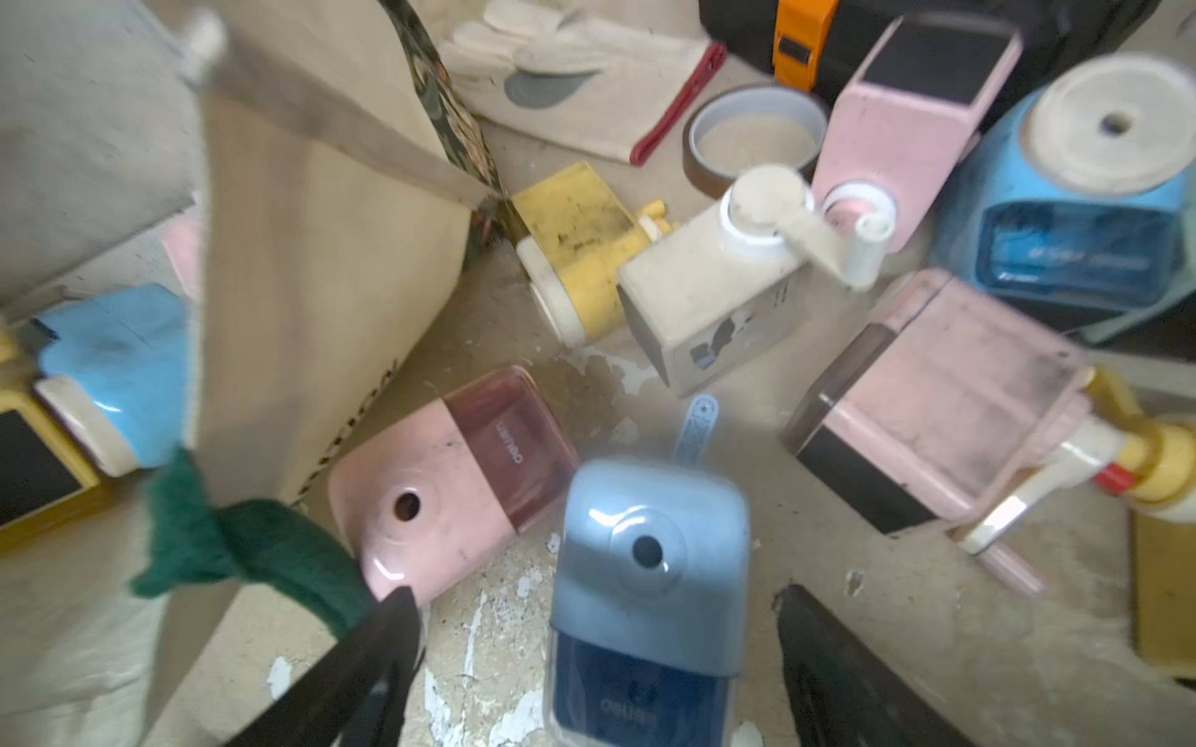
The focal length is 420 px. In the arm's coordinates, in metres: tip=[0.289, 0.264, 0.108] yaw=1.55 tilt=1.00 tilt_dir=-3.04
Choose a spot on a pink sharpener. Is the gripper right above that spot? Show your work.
Pink sharpener: pixel (450, 483)
Spot straight below the gripper: (613, 615)
Error right in the picture ≈ -0.054 m
Error up in the picture ≈ 0.035 m
Picture right, in the arm's axes = (cos(yaw), sin(yaw)) = (cos(1.55), sin(1.55)) = (0.021, 1.000)
Picture up, in the arm's axes = (-sin(yaw), cos(yaw)) = (-1.000, 0.021)
Move = error right × picture right + error up × picture up = -0.054 × (0.021, 1.000) + 0.035 × (-1.000, 0.021) = (-0.036, -0.053) m
Target = tip + move = (0.289, 0.264) + (-0.036, -0.053) = (0.253, 0.211) m
Distance to move = √((-0.036)² + (-0.053)²) = 0.064 m
Lined up (within 0.02 m)? 0.064 ≥ 0.02, so no
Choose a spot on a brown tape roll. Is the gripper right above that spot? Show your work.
Brown tape roll: pixel (754, 99)
Spot straight below the gripper: (613, 615)
Error right in the picture ≈ 0.093 m
Error up in the picture ≈ 0.291 m
Picture right, in the arm's axes = (cos(yaw), sin(yaw)) = (cos(1.55), sin(1.55)) = (0.021, 1.000)
Picture up, in the arm's axes = (-sin(yaw), cos(yaw)) = (-1.000, 0.021)
Move = error right × picture right + error up × picture up = 0.093 × (0.021, 1.000) + 0.291 × (-1.000, 0.021) = (-0.289, 0.099) m
Target = tip + move = (0.289, 0.264) + (-0.289, 0.099) = (0.000, 0.363) m
Distance to move = √((-0.289)² + 0.099²) = 0.305 m
Lined up (within 0.02 m)? 0.305 ≥ 0.02, so no
